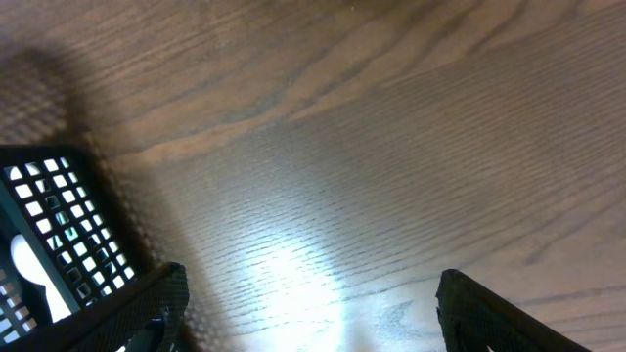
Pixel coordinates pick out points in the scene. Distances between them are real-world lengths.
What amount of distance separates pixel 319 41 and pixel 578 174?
0.745ft

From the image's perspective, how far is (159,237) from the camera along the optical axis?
0.900ft

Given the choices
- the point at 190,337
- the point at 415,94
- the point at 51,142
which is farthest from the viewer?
the point at 190,337

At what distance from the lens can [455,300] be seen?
0.275 ft

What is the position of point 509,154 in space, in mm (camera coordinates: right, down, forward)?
(156, -15, 247)

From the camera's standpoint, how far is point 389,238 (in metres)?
0.265

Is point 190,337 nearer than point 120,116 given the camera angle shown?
No

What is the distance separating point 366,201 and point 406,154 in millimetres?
49

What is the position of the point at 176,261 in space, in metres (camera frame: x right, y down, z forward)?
(-0.118, 0.077, 0.278)

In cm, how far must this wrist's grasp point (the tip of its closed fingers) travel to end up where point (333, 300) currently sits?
20.1

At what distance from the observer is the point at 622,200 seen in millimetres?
250

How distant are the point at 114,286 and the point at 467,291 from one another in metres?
0.246

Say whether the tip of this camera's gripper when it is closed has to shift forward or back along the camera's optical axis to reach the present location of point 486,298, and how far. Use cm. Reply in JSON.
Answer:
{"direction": "back", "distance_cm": 2.2}

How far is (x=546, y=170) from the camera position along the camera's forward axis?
0.248 m

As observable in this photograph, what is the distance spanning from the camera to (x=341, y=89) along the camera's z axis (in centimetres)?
24.2

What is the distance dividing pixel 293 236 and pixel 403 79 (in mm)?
152

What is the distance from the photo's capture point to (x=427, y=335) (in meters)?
0.283

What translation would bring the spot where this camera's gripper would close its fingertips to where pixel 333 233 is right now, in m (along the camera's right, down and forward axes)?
(0.019, 0.014, 0.172)

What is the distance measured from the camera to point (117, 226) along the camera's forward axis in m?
0.264

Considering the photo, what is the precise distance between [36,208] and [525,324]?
253 mm

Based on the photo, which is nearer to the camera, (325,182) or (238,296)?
(325,182)

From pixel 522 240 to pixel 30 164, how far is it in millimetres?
369

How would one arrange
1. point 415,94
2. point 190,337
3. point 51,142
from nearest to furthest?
point 415,94, point 51,142, point 190,337

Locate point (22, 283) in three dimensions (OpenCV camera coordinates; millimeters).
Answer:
(-253, 95, 276)

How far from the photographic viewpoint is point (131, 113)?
0.831 ft

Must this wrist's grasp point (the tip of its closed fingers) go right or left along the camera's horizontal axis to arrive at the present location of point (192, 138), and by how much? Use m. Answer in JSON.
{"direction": "left", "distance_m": 0.095}
